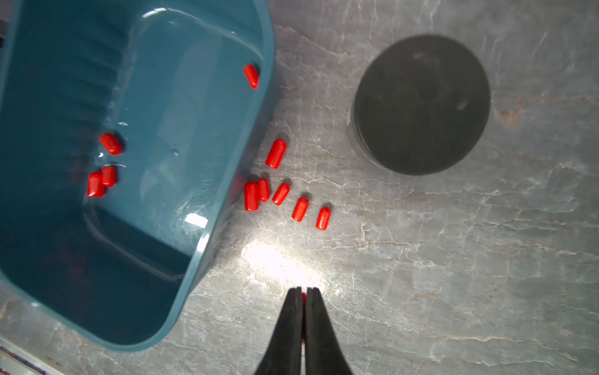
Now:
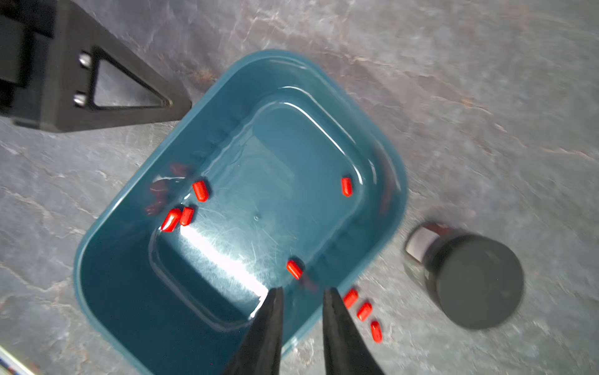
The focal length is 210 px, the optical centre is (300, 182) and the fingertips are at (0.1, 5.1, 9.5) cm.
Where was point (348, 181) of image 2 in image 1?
[251, 69]
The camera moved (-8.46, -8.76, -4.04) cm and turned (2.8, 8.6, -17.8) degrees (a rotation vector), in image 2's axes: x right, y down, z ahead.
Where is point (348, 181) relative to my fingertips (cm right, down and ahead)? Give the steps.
In image 1: (251, 69)
Lens distortion: small
Corrected for the turn = (251, 69) rotated by (-2.8, -8.6, 17.8) degrees = (255, 64)
Disparity in y = 64 - 181 = -117 px
Pixels from centre = 64 - 182 = -118 px
Depth = (focal length * move down - pixels from centre * move ahead) / disparity = (210 * (-8.76) - (-118) * (-4.04)) / (-117) = (-1839.6 - 476.72) / (-117) = -2316.32 / (-117) = 19.8 cm
Right of the camera = (x - centre x) * depth / focal length = (348 - 300) * 19.8 / 210 = 4.5 cm
Down from the camera = (y - centre y) * depth / focal length = (181 - 182) * 19.8 / 210 = -0.1 cm
Offset = (right, down, depth) - fingertips = (4.5, -0.1, 19.8) - (0.1, 5.1, 9.5) = (4.4, -5.2, 10.3) cm
Between the fingers? no
